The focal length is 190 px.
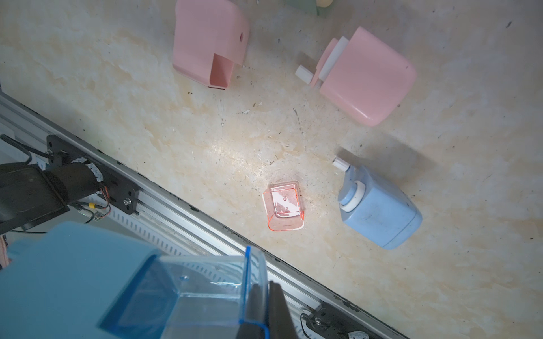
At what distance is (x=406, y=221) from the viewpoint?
0.637ft

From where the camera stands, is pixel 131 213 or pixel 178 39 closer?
pixel 178 39

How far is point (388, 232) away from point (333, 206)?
94 millimetres

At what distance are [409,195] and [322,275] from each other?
0.622 ft

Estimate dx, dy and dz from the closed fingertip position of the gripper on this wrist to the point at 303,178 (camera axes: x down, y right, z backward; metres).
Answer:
(-0.052, 0.053, -0.191)

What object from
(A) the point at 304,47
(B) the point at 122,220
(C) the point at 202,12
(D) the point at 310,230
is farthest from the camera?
(B) the point at 122,220

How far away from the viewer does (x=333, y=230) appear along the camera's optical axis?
30.6 cm

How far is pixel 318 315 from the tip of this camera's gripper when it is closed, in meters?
0.34

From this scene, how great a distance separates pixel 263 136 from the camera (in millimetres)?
277

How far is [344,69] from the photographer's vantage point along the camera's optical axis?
0.16 m

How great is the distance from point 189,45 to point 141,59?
13.0cm

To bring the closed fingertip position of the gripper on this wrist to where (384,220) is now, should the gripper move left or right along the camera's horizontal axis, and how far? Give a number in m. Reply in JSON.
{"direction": "right", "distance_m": 0.122}

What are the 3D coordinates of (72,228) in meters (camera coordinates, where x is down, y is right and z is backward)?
(0.025, -0.109, -0.106)

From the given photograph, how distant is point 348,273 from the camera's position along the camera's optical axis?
1.080 ft

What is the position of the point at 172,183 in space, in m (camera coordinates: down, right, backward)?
(0.005, -0.174, -0.349)

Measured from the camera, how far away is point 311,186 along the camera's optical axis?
0.29 meters

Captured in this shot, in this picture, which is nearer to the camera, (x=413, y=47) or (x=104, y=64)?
(x=413, y=47)

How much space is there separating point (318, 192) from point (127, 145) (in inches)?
13.54

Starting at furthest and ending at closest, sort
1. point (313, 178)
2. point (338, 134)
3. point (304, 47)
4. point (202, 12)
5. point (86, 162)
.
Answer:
point (86, 162), point (313, 178), point (338, 134), point (304, 47), point (202, 12)

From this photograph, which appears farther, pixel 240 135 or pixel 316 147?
pixel 240 135

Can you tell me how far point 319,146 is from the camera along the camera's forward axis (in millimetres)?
264

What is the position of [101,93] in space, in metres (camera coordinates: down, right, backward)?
(-0.135, -0.277, -0.317)

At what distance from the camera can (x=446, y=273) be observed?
0.28 meters

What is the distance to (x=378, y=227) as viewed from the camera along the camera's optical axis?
204mm

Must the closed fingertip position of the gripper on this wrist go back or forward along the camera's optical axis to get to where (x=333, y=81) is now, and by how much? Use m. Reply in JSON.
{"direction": "forward", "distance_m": 0.071}

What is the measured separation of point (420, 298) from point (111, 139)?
23.34 inches

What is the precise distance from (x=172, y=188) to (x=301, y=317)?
345 millimetres
